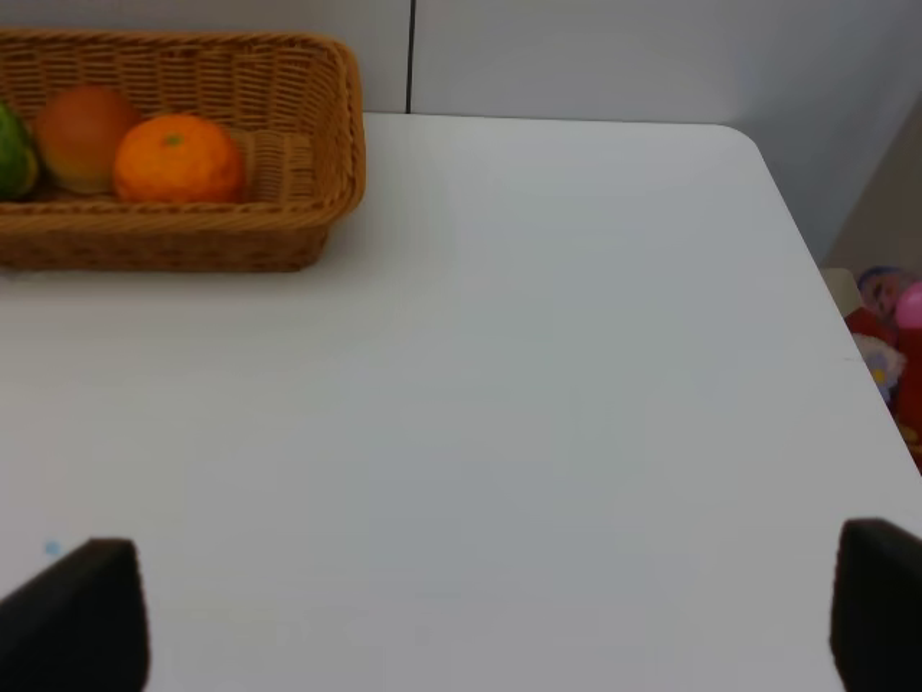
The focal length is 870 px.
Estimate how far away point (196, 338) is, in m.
0.501
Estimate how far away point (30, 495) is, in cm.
42.4
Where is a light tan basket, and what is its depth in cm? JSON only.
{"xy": [310, 160], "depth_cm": 59.9}
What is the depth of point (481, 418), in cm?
47.7
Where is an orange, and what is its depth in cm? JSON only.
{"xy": [177, 160], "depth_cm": 50.0}
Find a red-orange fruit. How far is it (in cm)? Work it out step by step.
Location: (85, 133)
Edge pixels: (60, 183), (102, 87)
Apparent span = sqrt((102 - 60)^2 + (183 - 87)^2) = 105 px
Actual span: about 6.5 cm
Distance = focal length * actual span / apparent span = 870 * 6.5 / 105 = 53.9 cm
